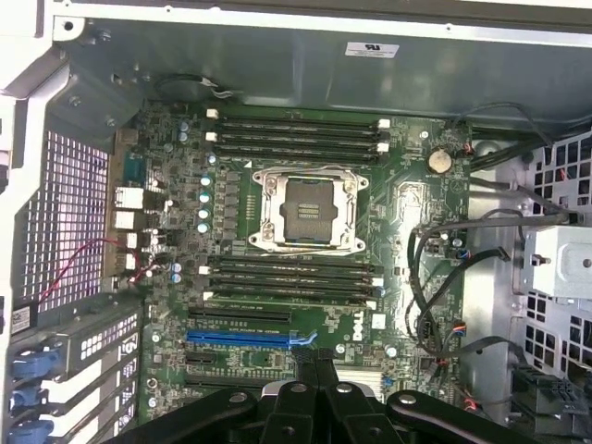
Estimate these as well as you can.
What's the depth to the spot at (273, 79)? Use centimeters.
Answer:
Estimated at 27.4cm.
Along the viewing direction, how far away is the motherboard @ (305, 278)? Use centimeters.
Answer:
Approximately 32.5cm.
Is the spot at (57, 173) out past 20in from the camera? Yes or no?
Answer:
no
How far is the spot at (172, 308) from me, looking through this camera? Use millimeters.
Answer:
Estimated at 328mm.
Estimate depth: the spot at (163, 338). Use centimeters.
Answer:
Close to 32.8cm.
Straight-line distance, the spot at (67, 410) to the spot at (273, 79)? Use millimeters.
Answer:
It's about 262mm.
